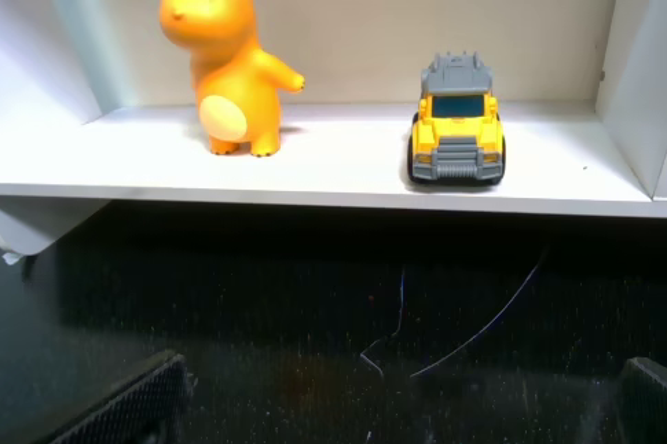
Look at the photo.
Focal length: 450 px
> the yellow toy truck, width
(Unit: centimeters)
5.3
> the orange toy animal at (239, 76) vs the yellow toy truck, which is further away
orange toy animal
